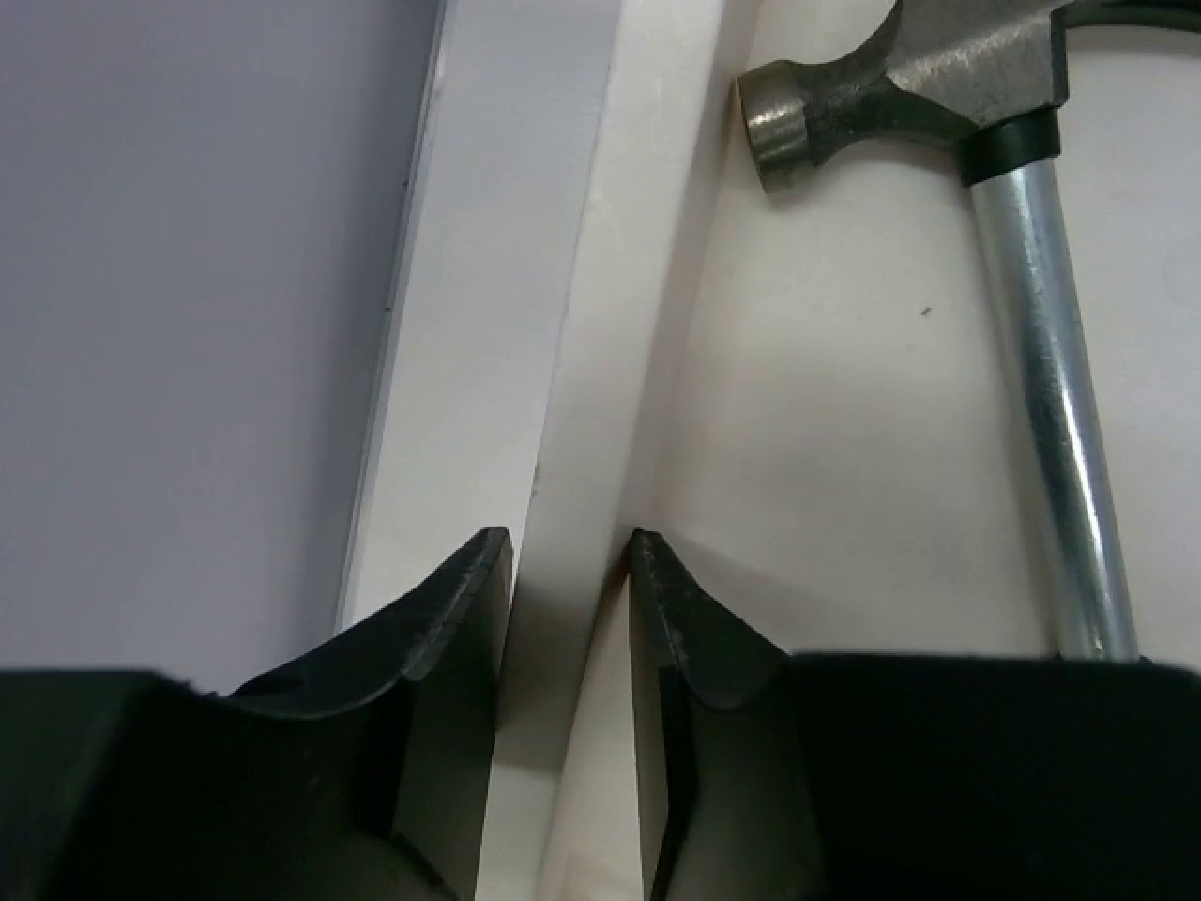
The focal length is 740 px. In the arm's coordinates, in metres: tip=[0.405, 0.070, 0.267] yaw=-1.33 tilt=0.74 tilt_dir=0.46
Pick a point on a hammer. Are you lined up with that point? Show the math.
Hammer: pixel (961, 76)
Spot straight below the gripper: (565, 545)
Offset right in the picture ≈ 0.066 m
Offset up in the picture ≈ 0.081 m
Picture right, in the arm's axes = (cos(yaw), sin(yaw)) = (cos(-1.33), sin(-1.33)) = (0.238, -0.971)
Picture up, in the arm's axes = (-sin(yaw), cos(yaw)) = (0.971, 0.238)
Move = offset right × picture right + offset up × picture up = 0.066 × (0.238, -0.971) + 0.081 × (0.971, 0.238) = (0.094, -0.045) m
Goal = tip + move = (0.405, 0.070) + (0.094, -0.045) = (0.499, 0.025) m
Length of the move = √(0.094² + (-0.045)²) = 0.104 m
Lined up (within 0.02 m)? 0.104 ≥ 0.02, so no
